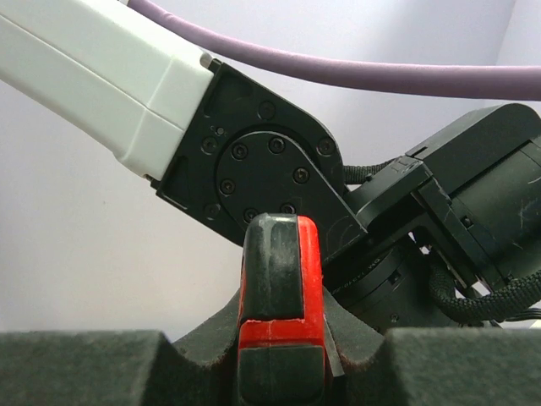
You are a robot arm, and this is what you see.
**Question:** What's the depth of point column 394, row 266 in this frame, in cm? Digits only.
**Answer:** 14.4

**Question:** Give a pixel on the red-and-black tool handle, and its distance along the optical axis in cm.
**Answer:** column 281, row 279, 7.5 cm

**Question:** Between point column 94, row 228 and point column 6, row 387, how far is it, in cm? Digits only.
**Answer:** 56.3

